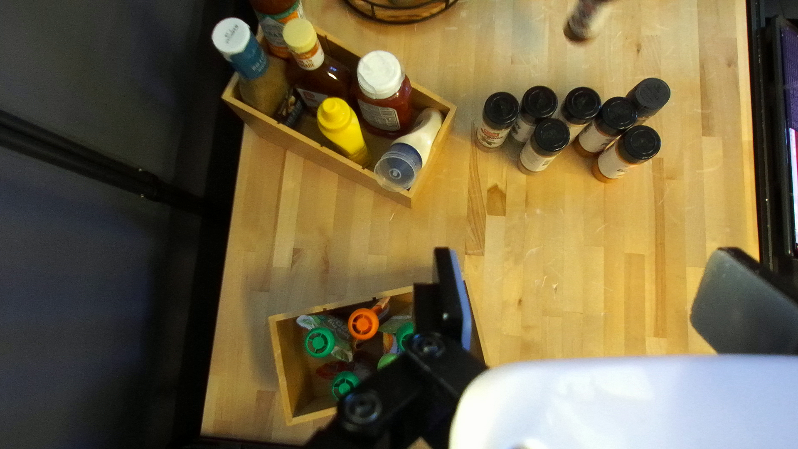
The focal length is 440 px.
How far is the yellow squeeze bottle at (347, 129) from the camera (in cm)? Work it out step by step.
Real size ≈ 4.0 cm
Edges: (333, 142), (358, 121)
Size in pixels = sqrt((358 - 333)^2 + (142 - 121)^2) = 33 px
Distance = focal length * real size / size in pixels = 440 * 4.0 / 33 = 53.3 cm
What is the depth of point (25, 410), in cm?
51.9
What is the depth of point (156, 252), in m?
0.731
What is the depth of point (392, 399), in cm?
9.8
